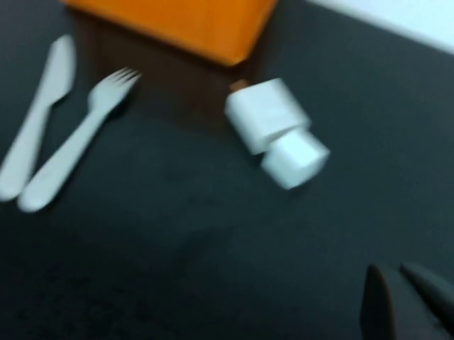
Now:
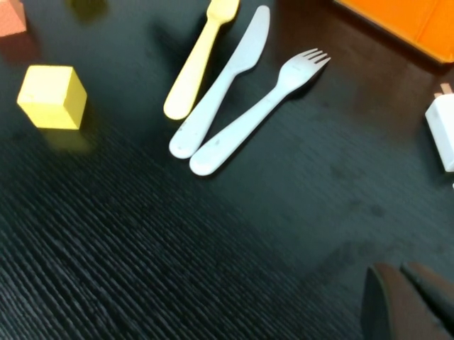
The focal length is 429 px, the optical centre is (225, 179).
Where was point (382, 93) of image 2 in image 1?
[193, 97]
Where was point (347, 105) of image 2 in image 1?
[165, 113]
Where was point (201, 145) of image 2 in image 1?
[28, 180]
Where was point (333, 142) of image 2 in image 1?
[160, 148]
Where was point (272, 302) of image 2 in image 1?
[138, 310]
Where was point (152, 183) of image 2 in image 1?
out of view
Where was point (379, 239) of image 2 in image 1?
[219, 223]
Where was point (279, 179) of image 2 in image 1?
[118, 194]
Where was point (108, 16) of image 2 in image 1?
out of view
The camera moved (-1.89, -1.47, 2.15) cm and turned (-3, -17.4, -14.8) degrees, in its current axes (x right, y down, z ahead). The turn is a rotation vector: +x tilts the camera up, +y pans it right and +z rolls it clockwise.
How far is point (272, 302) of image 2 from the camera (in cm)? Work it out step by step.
Match in image 1: (138, 310)
Lens distortion: small
Corrected for the turn = (138, 310) rotated by (3, 17.4, 14.8) degrees = (242, 274)
Disparity in x = 242 - 272 = -30 px
Pixels from centre = 242 - 225 = 17 px
Depth = (focal length × move right - pixels from centre × move ahead) / disparity = (429 × (-1.89) - 17 × 2.15) / (-30) = (-810.81 - 36.55) / (-30) = -847.36 / (-30) = 28.2 cm
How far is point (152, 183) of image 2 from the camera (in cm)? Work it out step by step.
Match in image 1: out of view, so can't triangulate
Estimated depth ≈ 32.9 cm
